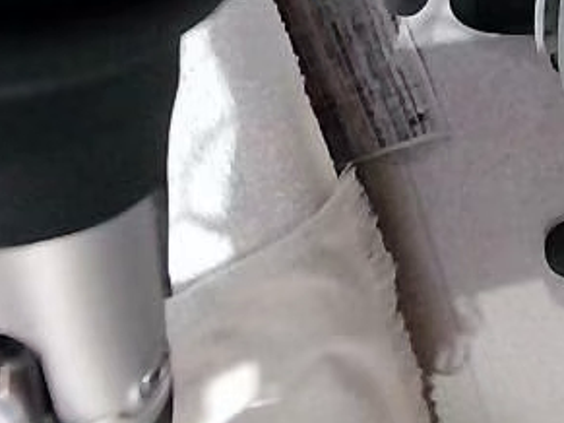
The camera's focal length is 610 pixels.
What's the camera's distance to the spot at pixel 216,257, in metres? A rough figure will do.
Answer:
Around 0.42 metres.
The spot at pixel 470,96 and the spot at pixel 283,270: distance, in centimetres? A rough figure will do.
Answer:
Around 30 centimetres.
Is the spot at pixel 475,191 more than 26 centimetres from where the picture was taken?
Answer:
yep
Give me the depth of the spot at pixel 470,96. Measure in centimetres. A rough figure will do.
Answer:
Its depth is about 61 centimetres.
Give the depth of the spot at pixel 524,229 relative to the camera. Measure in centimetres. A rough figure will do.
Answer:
Approximately 65 centimetres.
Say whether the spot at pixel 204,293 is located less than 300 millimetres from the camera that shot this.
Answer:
nope
